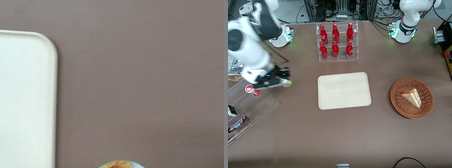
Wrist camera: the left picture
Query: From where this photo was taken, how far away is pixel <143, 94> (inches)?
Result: 19.0
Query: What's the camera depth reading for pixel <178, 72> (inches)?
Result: 18.7
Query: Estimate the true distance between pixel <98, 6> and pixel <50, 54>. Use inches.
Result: 3.8
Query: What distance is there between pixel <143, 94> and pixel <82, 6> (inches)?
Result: 6.0
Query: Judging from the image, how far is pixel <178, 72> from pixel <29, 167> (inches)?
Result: 10.7
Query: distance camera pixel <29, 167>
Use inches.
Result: 19.9
